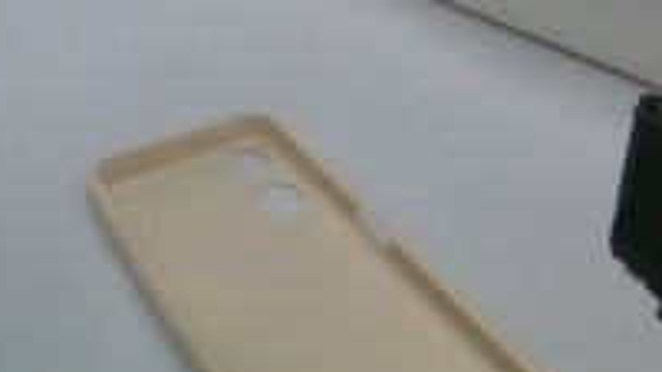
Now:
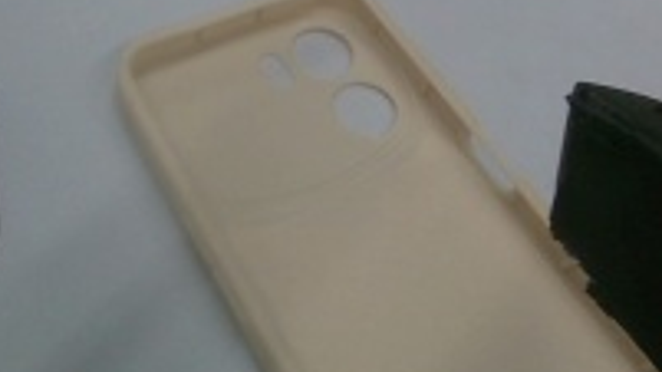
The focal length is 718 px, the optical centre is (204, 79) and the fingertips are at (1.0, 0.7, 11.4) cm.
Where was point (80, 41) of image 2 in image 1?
[62, 164]
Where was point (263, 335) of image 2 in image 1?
[196, 350]
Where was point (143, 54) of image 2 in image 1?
[107, 166]
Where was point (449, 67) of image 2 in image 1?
[346, 169]
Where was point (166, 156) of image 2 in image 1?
[125, 234]
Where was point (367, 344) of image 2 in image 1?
[278, 355]
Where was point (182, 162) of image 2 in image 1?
[138, 238]
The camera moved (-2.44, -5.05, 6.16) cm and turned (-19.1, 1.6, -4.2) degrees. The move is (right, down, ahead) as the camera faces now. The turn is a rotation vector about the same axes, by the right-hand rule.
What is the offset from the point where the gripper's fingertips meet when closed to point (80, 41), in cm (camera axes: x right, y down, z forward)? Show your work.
Same point in image 1: (62, 164)
Lens distortion: small
With the camera's turn undone = (62, 164) rotated by (19.1, -1.6, 4.2) degrees = (41, -90)
Parallax in y = -90 - 41 = -131 px
Pixels from centre = -90 - 79 = -169 px
Depth = (focal length * move down - pixels from centre * move ahead) / parallax = (718 * (-5.05) - (-169) * 6.16) / (-131) = (-3625.9 - (-1041.04)) / (-131) = -2584.86 / (-131) = 19.7 cm
Right of the camera = (x - centre x) * depth / focal length = (80 - 204) * 19.7 / 718 = -3.4 cm
Down from the camera = (y - centre y) * depth / focal length = (41 - 79) * 19.7 / 718 = -1.0 cm
From the fingertips = (right, down, depth) - fingertips = (-3.4, -1.0, 19.7) - (1.0, 0.7, 11.4) = (-4.4, -1.7, 8.3) cm
Between the fingers? no
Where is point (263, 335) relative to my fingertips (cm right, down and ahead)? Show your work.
Same point in image 1: (196, 350)
Lens distortion: small
With the camera's turn undone = (196, 350) rotated by (19.1, -1.6, 4.2) degrees = (167, 97)
Parallax in y = 97 - 335 = -238 px
Pixels from centre = 97 - 79 = 18 px
Depth = (focal length * move down - pixels from centre * move ahead) / parallax = (718 * (-5.05) - 18 * 6.16) / (-238) = (-3625.9 - 110.88) / (-238) = -3736.78 / (-238) = 15.7 cm
Right of the camera = (x - centre x) * depth / focal length = (263 - 204) * 15.7 / 718 = 1.3 cm
Down from the camera = (y - centre y) * depth / focal length = (335 - 79) * 15.7 / 718 = 5.6 cm
From the fingertips = (right, down, depth) - fingertips = (1.3, 5.6, 15.7) - (1.0, 0.7, 11.4) = (0.3, 4.9, 4.3) cm
Between the fingers? no
